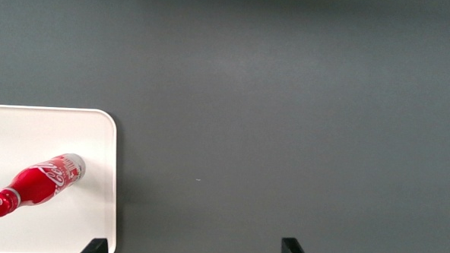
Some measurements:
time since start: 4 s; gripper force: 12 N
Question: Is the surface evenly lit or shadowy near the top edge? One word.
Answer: Shadowy

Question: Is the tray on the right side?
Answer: No, it's on the left.

Question: Are my fingertips within 30 in of the coke bottle seen at (36, 185)?
Answer: yes

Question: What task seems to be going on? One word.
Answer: Sorting

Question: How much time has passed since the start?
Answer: 4 s

